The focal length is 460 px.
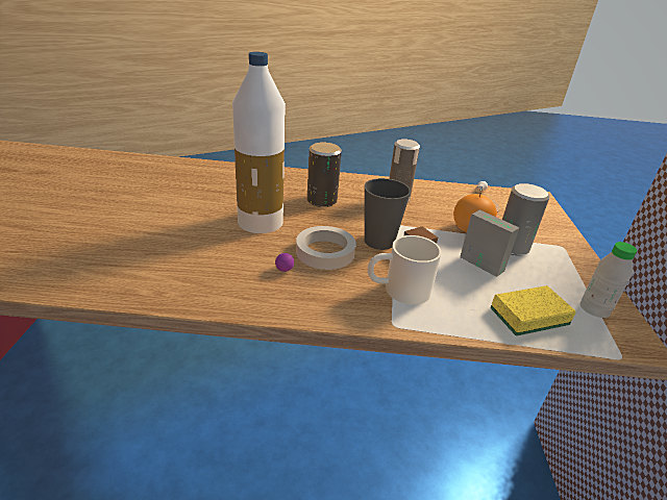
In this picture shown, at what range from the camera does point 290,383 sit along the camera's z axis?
1.69 metres

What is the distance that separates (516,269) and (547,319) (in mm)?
164

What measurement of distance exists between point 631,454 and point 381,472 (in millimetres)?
676

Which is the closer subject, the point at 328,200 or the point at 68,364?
the point at 328,200

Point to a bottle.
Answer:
[609, 280]

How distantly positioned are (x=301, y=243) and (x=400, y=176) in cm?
29.2

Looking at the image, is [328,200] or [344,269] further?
[328,200]

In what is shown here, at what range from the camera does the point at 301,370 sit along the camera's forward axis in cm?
174.2

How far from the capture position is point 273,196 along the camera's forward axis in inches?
33.22

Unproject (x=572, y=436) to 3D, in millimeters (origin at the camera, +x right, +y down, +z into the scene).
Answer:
(704, 551, 1362)

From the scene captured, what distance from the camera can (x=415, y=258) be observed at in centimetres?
76.9

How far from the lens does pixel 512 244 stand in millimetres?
789

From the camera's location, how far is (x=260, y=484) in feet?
4.48

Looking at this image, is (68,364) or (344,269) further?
(68,364)

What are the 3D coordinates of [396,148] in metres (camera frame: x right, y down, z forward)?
(0.130, -0.209, 0.953)

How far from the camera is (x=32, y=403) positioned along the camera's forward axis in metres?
1.54

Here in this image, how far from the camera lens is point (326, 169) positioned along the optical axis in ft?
3.05

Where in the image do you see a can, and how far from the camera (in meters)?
(525, 215), 0.825 meters

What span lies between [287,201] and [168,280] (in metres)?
0.34
